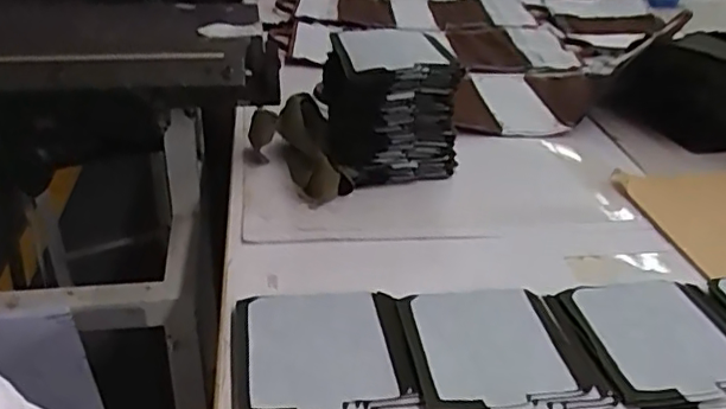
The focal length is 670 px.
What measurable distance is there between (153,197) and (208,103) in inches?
30.53

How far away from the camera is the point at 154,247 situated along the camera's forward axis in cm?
156.1

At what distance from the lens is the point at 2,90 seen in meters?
0.755

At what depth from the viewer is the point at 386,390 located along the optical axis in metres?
0.487

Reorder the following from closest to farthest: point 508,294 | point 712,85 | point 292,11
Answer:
point 508,294, point 712,85, point 292,11

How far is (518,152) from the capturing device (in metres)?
0.905

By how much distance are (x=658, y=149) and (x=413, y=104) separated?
368mm

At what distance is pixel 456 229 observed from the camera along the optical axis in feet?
2.291

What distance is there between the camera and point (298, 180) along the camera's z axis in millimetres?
757

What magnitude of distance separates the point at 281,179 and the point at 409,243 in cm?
17.6

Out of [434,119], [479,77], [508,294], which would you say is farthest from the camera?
[479,77]

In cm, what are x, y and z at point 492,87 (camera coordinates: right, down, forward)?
(21.9, -19.8, 112.7)

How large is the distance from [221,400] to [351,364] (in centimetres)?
10.0

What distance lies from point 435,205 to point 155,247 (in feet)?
3.253

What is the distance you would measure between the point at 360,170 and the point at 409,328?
229mm

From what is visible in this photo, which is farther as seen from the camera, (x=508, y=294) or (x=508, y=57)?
(x=508, y=57)

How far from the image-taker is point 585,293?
60.2cm

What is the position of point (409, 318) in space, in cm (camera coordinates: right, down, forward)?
(4.0, 9.7, 56.9)

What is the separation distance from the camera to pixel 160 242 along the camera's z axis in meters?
1.551

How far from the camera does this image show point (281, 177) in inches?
30.03

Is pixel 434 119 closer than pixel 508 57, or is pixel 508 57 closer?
pixel 434 119

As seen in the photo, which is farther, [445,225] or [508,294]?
[445,225]

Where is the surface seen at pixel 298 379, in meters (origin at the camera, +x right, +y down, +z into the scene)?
(-0.047, 0.128, 0.488)
